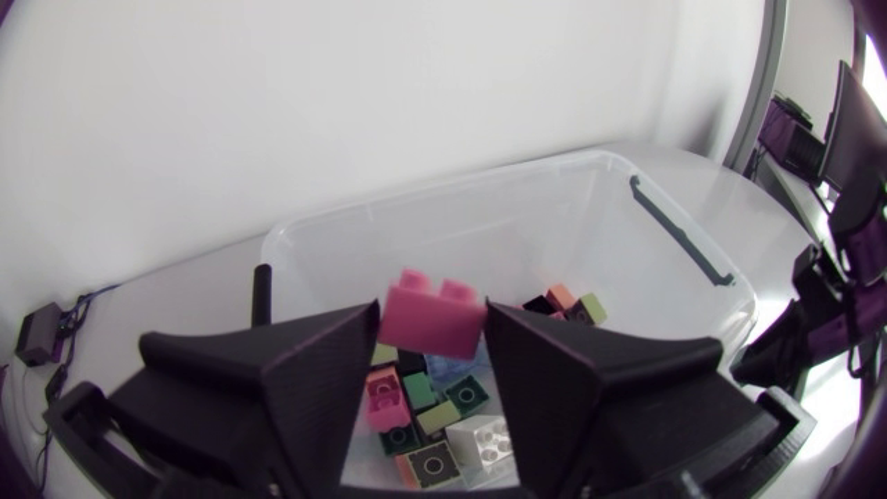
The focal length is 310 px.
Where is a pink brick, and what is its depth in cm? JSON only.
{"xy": [433, 308], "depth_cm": 10.4}
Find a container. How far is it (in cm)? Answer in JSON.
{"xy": [665, 228], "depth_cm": 19.4}
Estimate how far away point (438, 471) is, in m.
0.170
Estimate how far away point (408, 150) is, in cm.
47.0
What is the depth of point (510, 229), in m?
0.242
